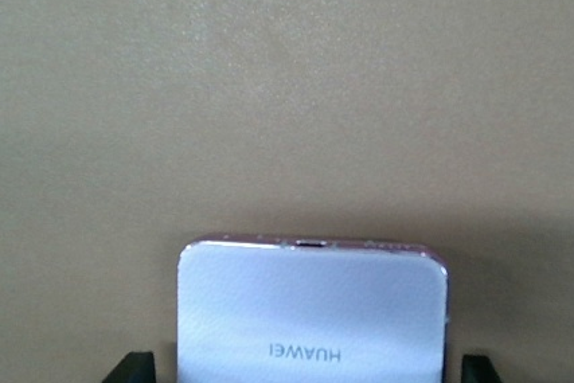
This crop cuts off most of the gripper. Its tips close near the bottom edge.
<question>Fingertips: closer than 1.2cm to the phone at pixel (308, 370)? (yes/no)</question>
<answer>no</answer>
